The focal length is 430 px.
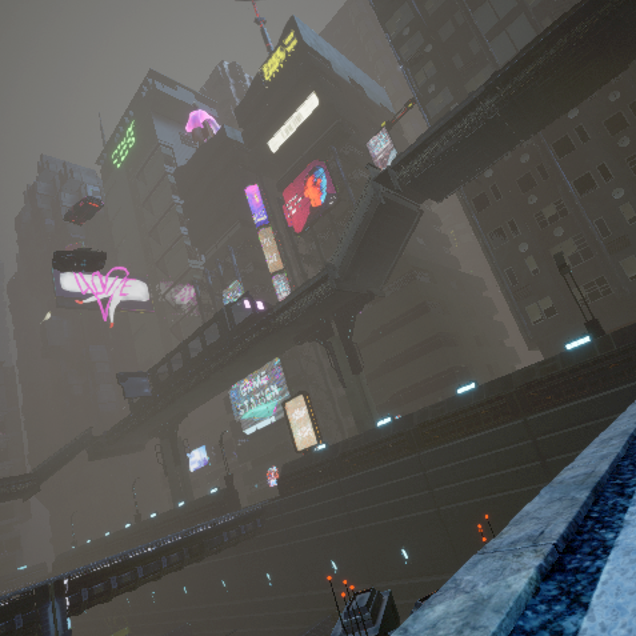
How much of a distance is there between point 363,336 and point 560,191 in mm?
19344

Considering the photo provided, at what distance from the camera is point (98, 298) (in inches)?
2670

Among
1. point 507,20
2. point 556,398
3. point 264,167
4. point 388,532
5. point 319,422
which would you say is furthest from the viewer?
point 264,167

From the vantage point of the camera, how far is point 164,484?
69748 mm

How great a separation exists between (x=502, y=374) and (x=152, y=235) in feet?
203

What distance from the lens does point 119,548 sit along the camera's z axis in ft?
152

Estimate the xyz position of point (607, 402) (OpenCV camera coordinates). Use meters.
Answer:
(11.58, 3.37, 15.97)

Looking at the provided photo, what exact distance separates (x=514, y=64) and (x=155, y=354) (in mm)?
66790

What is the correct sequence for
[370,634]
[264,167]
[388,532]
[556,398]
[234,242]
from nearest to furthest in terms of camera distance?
[370,634] < [556,398] < [388,532] < [264,167] < [234,242]

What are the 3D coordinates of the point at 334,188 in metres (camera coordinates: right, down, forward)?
(1.58, -11.55, 38.97)

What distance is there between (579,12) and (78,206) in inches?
1685

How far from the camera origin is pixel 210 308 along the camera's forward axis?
52.1 m

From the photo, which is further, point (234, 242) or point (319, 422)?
point (234, 242)

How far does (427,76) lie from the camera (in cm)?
3388

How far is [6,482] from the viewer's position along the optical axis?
137 ft

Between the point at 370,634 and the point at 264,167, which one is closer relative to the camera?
the point at 370,634

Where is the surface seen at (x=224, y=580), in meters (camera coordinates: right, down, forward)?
(-7.11, 20.33, 32.78)

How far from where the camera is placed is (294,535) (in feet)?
90.9

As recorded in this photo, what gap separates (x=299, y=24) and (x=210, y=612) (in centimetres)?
5576

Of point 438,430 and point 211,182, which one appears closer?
point 438,430

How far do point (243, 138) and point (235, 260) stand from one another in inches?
570

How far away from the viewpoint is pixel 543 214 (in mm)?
28640

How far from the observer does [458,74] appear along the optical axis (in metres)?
33.6
